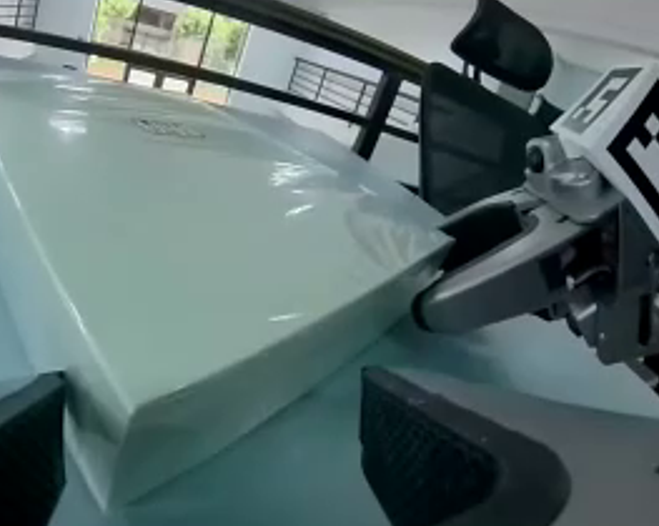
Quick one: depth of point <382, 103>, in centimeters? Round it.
114
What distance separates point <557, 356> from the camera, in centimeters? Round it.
33
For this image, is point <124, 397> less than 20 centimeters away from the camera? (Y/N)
Y
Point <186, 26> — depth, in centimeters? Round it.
520
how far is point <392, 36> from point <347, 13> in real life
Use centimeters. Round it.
119
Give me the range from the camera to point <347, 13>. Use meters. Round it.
5.98
